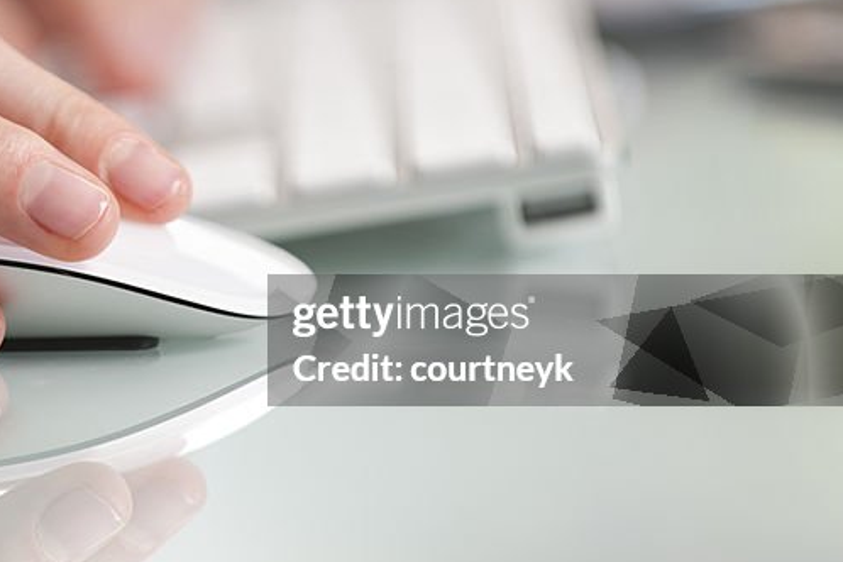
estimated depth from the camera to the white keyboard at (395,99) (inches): 19.7
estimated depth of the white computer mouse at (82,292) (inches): 16.4
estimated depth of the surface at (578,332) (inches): 16.8
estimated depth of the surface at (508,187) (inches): 18.0
